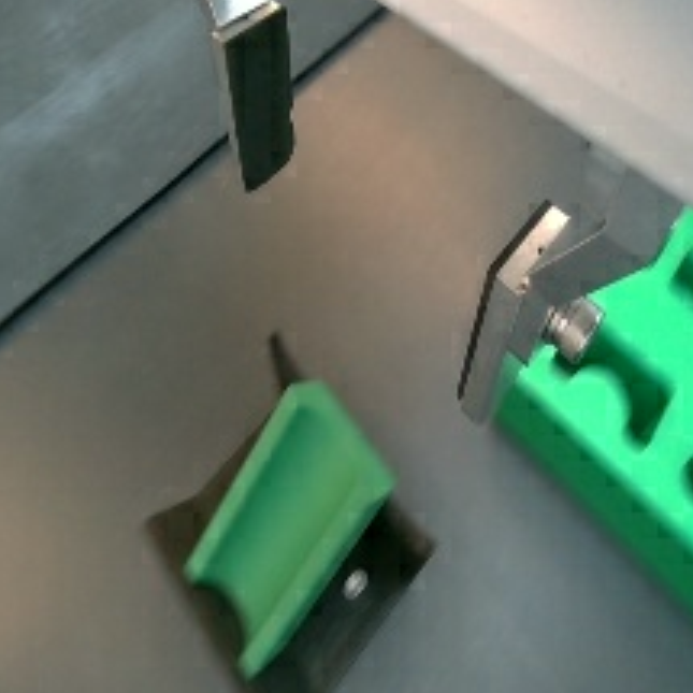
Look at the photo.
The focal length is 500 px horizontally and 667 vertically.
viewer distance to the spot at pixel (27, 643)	28.9 cm
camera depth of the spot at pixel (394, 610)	29.7 cm
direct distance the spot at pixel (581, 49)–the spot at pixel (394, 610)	27.1 cm
